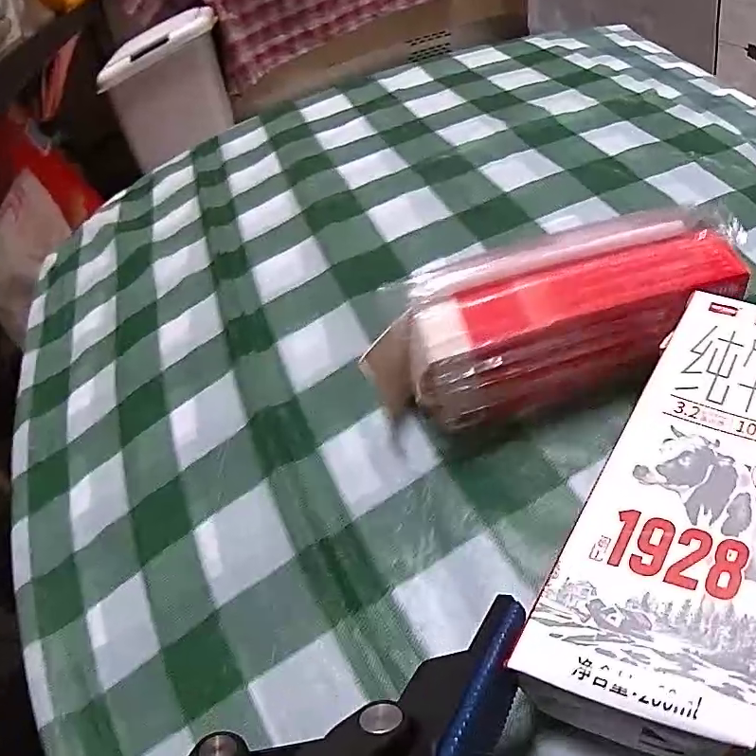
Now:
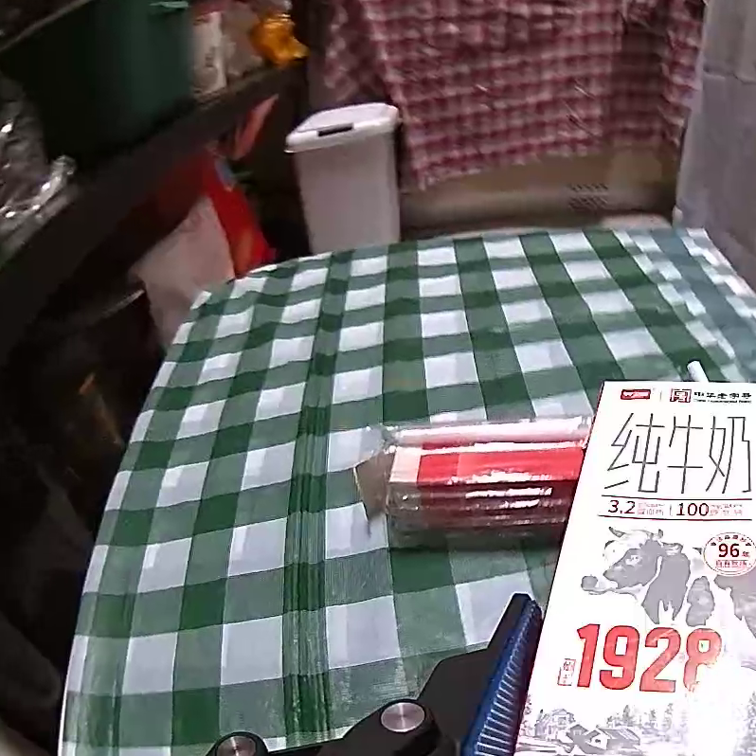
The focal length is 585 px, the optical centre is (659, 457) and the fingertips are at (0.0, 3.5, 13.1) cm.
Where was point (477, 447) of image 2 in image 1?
[535, 279]
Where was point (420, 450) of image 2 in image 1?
[456, 306]
